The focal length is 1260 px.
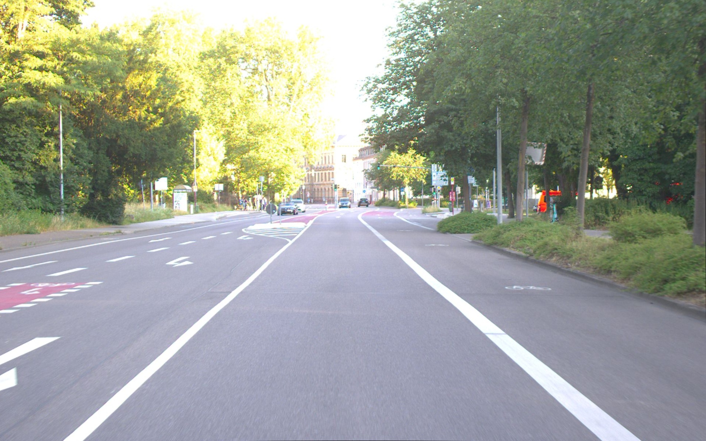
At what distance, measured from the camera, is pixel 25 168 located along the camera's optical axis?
63492 mm

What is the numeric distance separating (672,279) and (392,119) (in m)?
40.0

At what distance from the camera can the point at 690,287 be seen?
18452mm

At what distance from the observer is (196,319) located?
15050 mm

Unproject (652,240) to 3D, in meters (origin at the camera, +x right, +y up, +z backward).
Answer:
(5.78, -0.48, -24.10)

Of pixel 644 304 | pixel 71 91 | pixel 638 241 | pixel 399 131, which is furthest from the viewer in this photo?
pixel 71 91

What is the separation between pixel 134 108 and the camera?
72.4 meters

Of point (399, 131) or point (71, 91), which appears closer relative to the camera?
point (399, 131)

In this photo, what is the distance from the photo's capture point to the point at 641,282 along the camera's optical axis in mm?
20589

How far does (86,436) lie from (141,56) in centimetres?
6764

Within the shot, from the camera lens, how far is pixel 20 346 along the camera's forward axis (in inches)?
496

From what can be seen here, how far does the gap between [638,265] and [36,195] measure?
46.4 meters

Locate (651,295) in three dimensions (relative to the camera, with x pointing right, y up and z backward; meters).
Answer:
(4.75, -1.24, -19.90)

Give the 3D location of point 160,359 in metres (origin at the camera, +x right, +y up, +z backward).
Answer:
(-1.74, -1.30, -11.51)

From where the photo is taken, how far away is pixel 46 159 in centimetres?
6647

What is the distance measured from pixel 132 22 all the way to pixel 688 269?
4749 cm

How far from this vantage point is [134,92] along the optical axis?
237ft

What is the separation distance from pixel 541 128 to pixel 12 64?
1338 inches

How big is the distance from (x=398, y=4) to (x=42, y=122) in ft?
63.4

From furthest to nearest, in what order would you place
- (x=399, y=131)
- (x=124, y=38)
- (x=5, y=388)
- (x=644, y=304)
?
(x=124, y=38)
(x=399, y=131)
(x=644, y=304)
(x=5, y=388)

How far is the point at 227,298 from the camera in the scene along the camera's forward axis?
18.2 meters

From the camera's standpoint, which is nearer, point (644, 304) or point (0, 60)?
point (644, 304)
